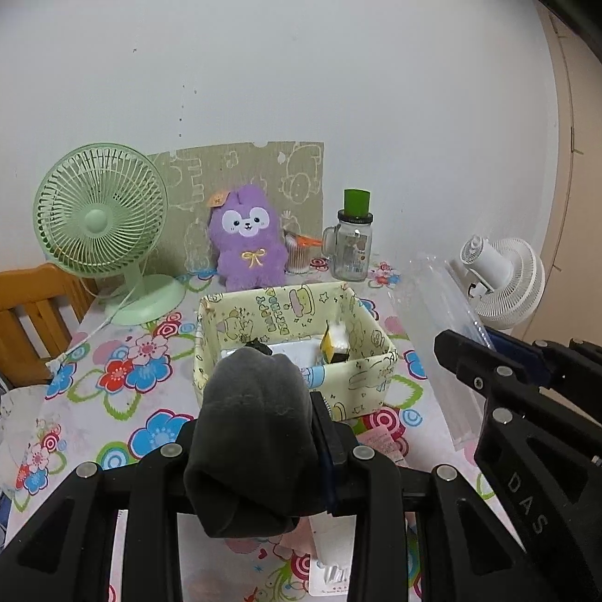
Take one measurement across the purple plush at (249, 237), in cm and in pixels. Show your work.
Actual size ≈ 12.9 cm
Edge pixels: (215, 246), (279, 231)
Size in pixels = sqrt((279 - 215)^2 + (246 - 231)^2) = 66 px
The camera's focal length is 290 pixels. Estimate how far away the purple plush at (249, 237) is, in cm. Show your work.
Depth = focal length * actual size / size in pixels = 290 * 12.9 / 66 = 56.7 cm
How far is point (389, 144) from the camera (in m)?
0.542
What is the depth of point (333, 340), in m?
0.303
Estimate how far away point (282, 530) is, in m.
0.070
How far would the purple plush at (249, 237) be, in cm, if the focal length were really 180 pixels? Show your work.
Depth = focal length * actual size / size in pixels = 180 * 12.9 / 66 = 35.2 cm
